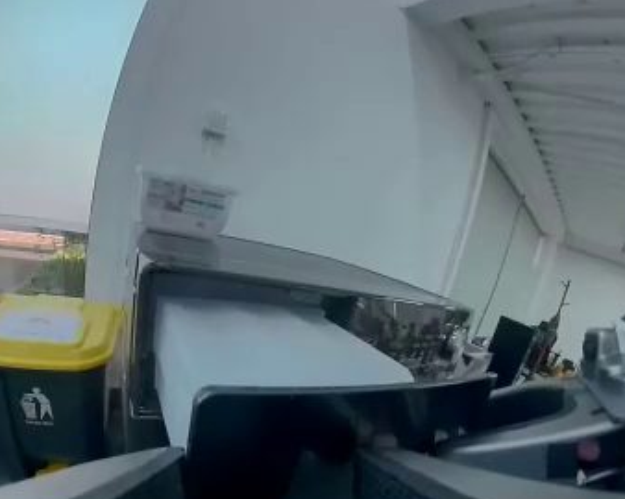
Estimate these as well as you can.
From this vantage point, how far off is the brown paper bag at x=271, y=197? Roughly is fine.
I don't see a brown paper bag.

What's the camera's distance to the white wall at x=298, y=65? Roughly is fine.
1.1 metres

